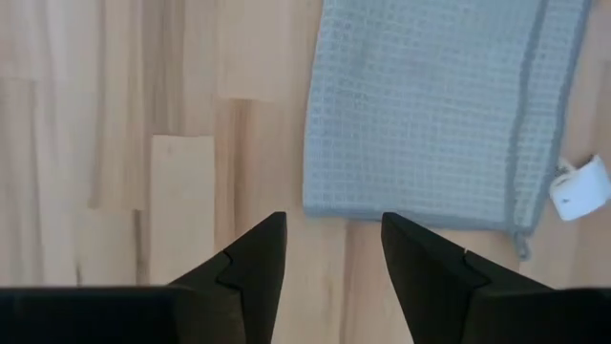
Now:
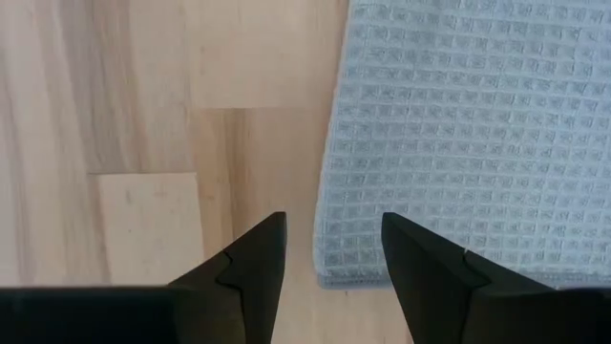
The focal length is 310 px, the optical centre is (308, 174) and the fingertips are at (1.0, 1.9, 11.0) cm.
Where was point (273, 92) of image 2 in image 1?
[269, 90]
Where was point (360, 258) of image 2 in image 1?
[334, 198]
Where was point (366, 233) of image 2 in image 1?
[338, 181]
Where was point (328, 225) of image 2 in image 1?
[311, 172]
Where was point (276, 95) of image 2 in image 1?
[271, 91]
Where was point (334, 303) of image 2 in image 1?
[314, 227]
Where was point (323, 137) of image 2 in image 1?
[302, 119]
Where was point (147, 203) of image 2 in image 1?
[180, 159]
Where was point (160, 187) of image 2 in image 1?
[191, 146]
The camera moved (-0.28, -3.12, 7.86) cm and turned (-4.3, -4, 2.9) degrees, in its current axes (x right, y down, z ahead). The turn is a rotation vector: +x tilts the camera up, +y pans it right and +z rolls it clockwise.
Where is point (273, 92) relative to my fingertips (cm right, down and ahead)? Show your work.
In image 1: (269, 90)
Lens distortion: small, but the point shifts too little to triangulate reliably
Depth ≈ 12.3 cm
Right of the camera = (x - centre x) * depth / focal length = (273 - 308) * 12.3 / 310 = -1.4 cm
Down from the camera = (y - centre y) * depth / focal length = (92 - 174) * 12.3 / 310 = -3.3 cm
Offset = (right, down, depth) - fingertips = (-1.4, -3.3, 12.3) - (1.0, 1.9, 11.0) = (-2.4, -5.2, 1.3) cm
Between the fingers? no
